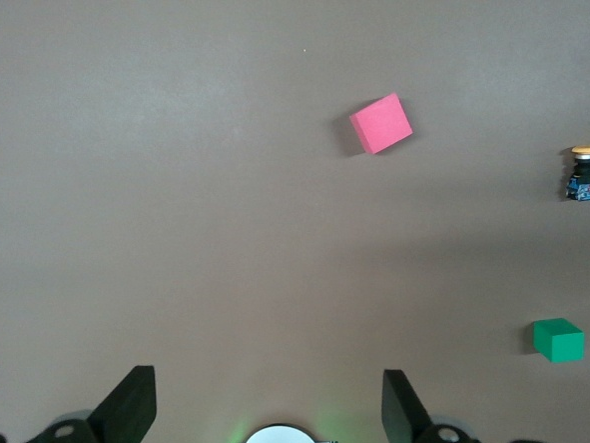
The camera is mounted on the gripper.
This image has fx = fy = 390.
* **gripper tip distance to the pink cube (cm):** 43
